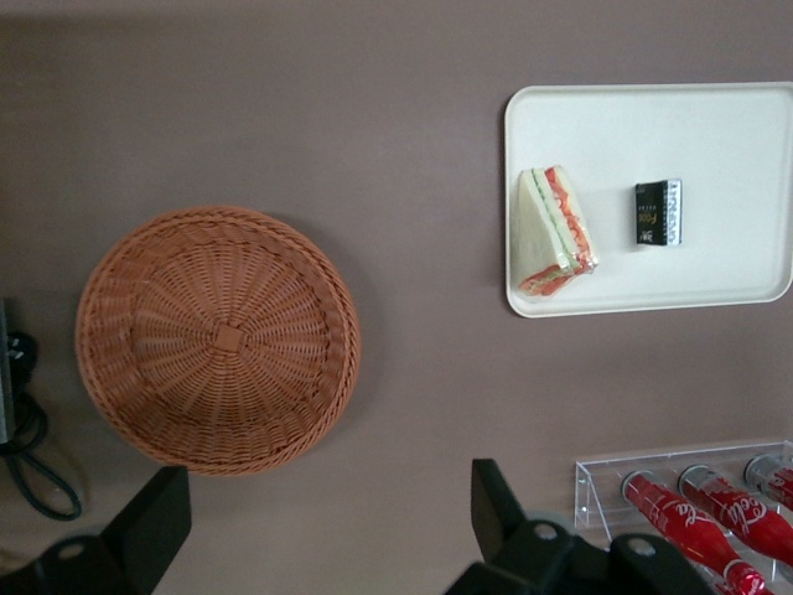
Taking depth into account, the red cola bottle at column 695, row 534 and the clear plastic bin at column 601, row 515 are 142 millimeters apart.
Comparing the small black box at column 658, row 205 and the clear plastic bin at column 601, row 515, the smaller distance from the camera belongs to the small black box.
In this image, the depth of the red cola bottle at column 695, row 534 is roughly 513 millimeters.
